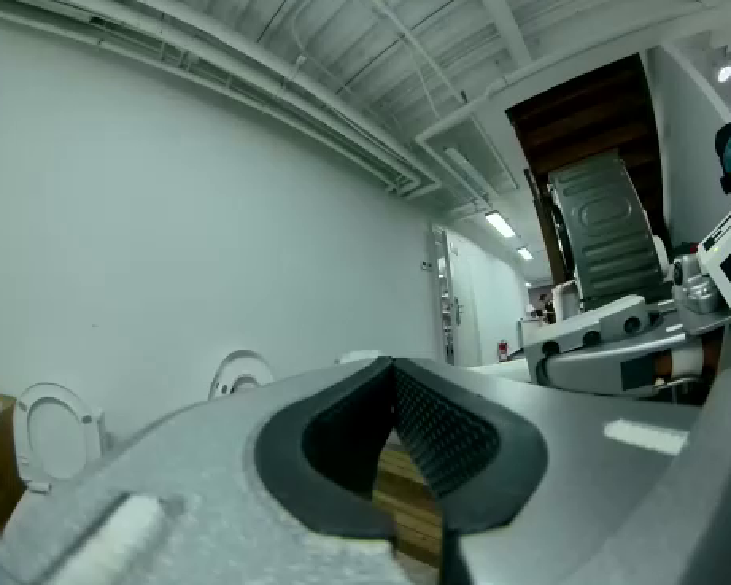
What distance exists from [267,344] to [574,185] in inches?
78.70

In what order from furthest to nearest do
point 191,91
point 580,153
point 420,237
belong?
point 420,237 → point 580,153 → point 191,91

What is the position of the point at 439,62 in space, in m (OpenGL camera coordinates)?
(0.508, 1.612, -1.165)

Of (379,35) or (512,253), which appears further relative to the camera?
(512,253)

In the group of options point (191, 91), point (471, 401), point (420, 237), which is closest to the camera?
point (471, 401)

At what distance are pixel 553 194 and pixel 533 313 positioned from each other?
14.319 ft

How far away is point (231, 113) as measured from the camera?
47.18 inches

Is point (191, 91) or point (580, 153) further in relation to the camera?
point (580, 153)

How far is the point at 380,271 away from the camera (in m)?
2.027

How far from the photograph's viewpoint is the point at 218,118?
44.98 inches

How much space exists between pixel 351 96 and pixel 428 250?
178.2 centimetres

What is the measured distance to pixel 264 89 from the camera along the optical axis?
1093 mm

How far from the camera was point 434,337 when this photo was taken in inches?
97.74

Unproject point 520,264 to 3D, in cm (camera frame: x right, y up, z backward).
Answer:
(331.1, 49.0, -452.9)

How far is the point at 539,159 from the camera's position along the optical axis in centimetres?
158.7

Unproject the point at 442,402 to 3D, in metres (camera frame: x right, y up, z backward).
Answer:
(0.025, -0.038, -0.077)

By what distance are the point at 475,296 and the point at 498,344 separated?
44.09 inches

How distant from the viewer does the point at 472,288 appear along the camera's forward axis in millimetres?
3200

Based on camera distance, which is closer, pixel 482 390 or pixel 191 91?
pixel 482 390

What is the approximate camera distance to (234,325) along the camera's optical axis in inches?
47.03

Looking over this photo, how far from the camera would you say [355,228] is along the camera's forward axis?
1877mm

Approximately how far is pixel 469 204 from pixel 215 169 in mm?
2779

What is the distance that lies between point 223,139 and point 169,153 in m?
0.348
